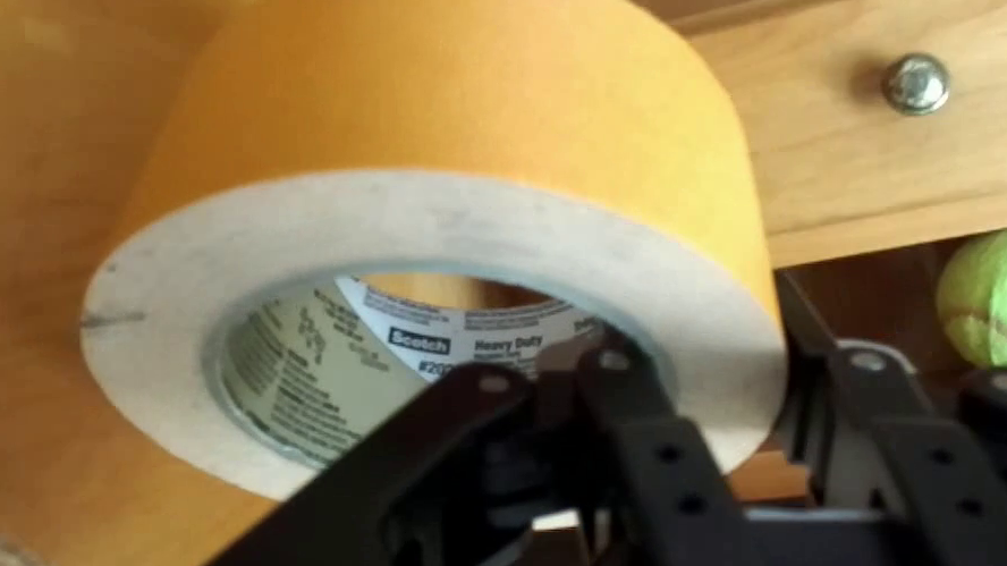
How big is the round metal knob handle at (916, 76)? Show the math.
Physical size: about 2.1 cm
Edge pixels: (916, 52), (916, 116)
Size in pixels = 116 - 52 = 64 px
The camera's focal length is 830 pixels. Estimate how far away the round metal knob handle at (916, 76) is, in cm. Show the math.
Depth = focal length * physical size / size in pixels = 830 * 2.1 / 64 = 27.2 cm
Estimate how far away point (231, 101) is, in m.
0.120
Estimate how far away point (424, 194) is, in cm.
10.6
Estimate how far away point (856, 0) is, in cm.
29.6
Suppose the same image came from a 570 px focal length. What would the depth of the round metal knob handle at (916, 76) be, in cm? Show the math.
Depth = focal length * physical size / size in pixels = 570 * 2.1 / 64 = 18.7 cm
